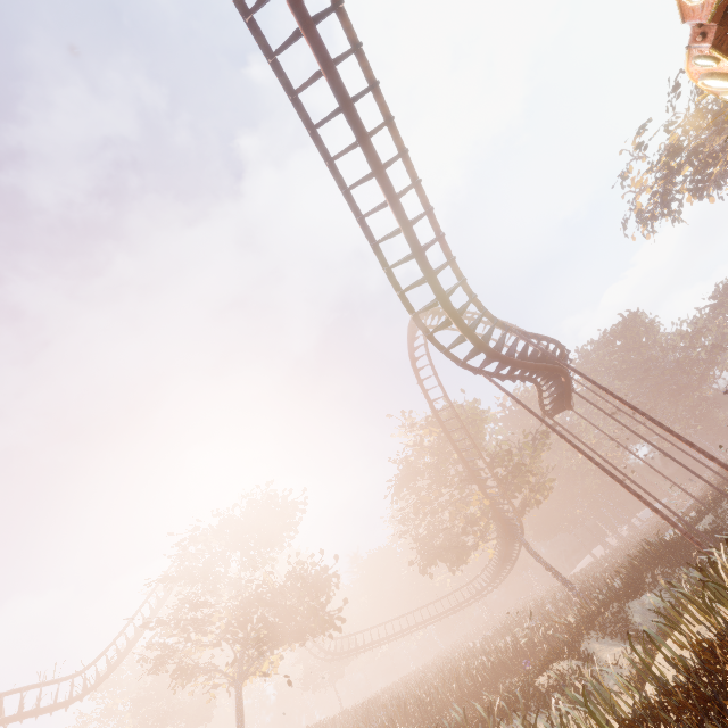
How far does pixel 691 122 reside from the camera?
3222 centimetres

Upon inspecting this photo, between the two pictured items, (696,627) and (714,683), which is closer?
(714,683)

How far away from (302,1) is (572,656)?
2198 centimetres

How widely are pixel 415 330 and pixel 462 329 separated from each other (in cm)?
1721

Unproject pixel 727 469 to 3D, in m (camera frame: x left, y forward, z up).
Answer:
(-9.74, 9.76, -2.82)

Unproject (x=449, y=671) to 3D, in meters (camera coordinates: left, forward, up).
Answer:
(-6.21, 26.31, -22.24)

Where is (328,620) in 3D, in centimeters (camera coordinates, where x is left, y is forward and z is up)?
(228, 2317, -1633)

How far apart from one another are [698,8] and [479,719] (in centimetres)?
1813

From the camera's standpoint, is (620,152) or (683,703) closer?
(683,703)

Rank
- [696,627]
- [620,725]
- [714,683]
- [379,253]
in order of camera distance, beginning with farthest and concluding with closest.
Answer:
[379,253] → [696,627] → [620,725] → [714,683]

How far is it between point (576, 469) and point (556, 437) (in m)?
8.30

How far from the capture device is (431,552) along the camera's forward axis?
31.5 meters

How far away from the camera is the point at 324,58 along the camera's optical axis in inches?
352

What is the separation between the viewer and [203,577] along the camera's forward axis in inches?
886

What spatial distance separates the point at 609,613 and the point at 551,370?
1087 cm

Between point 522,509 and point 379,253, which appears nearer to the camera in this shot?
point 379,253

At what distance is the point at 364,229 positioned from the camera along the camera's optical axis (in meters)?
11.9

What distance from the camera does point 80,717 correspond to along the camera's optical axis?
47.3 meters

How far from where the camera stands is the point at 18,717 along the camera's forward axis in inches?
900

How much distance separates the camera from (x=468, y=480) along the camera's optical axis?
94.2ft

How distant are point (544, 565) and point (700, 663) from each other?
29.0m

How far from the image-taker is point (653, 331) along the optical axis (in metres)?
66.3

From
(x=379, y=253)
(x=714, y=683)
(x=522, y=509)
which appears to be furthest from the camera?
(x=522, y=509)
